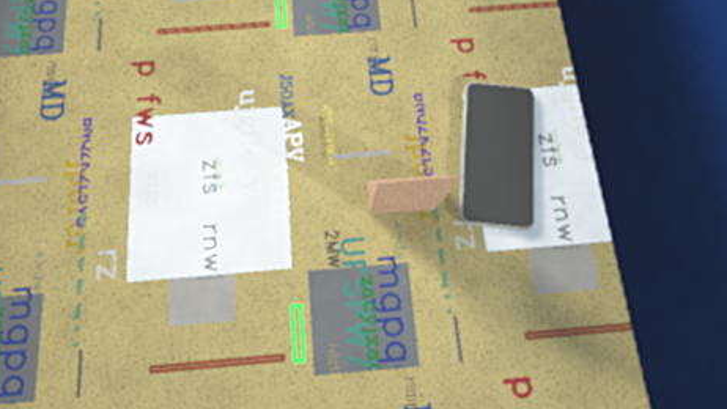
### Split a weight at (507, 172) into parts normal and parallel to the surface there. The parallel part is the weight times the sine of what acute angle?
0 deg.

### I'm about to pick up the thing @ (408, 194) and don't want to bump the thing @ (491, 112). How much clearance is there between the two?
22 millimeters.

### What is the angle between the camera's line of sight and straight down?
12 deg.

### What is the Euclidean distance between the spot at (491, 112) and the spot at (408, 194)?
149 millimeters.

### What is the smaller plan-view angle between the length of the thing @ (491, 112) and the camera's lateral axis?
85 deg.

